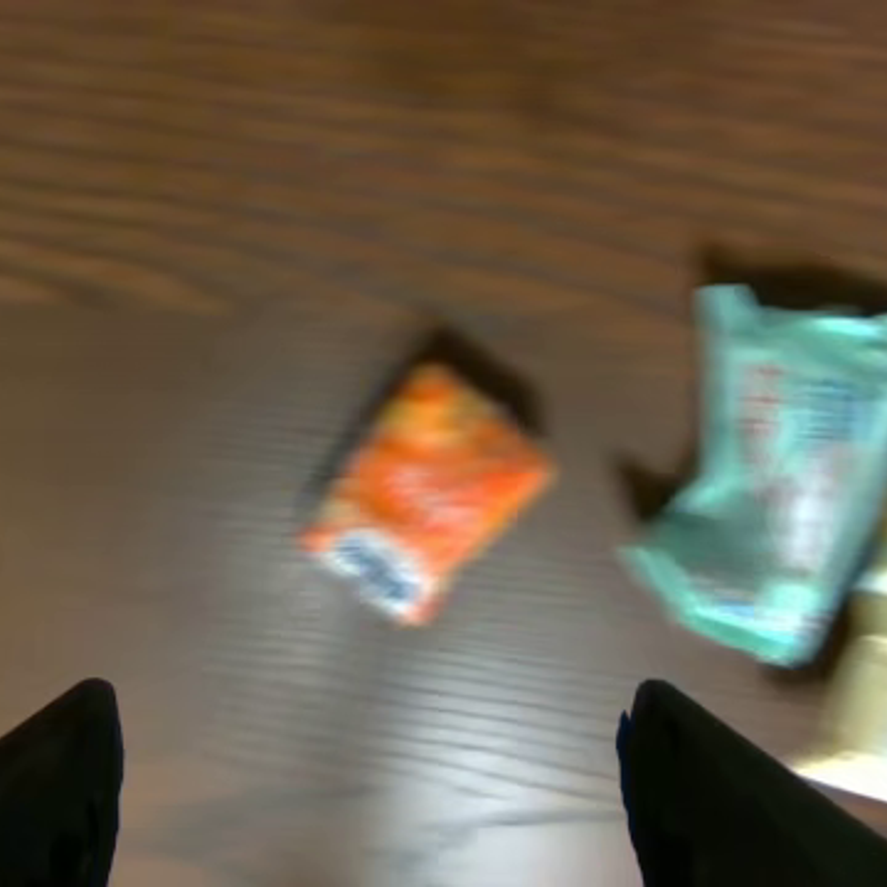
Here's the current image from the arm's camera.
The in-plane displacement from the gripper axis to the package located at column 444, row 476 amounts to 1 in right and 2 in down.
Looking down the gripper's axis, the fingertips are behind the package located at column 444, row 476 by 6 in.
